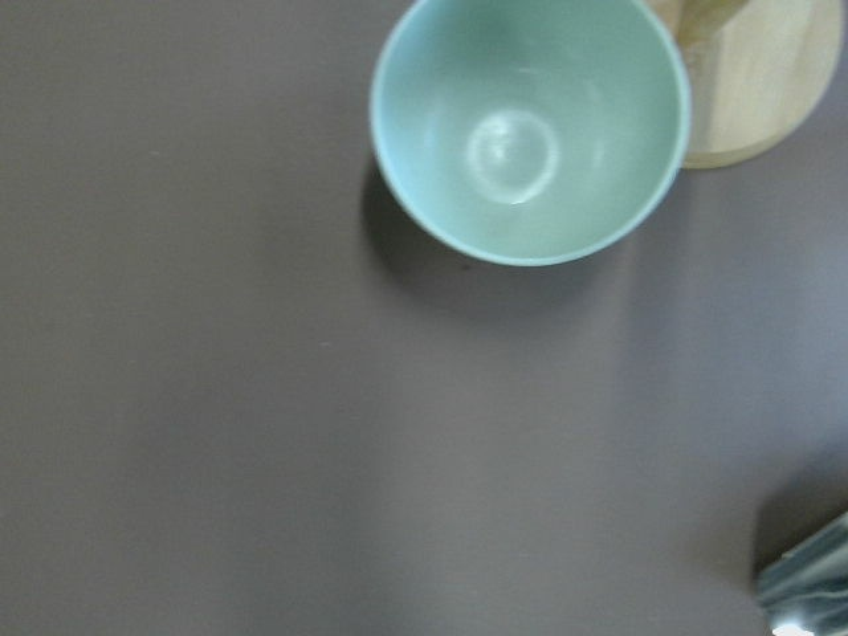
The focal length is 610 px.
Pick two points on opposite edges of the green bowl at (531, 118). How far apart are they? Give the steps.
True span: about 12.8 cm
Edge pixels: (372, 132), (687, 132)
Span in the image = 687 - 372 = 315 px
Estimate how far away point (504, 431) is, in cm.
30.8
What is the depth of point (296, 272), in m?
0.31
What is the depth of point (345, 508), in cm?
30.4
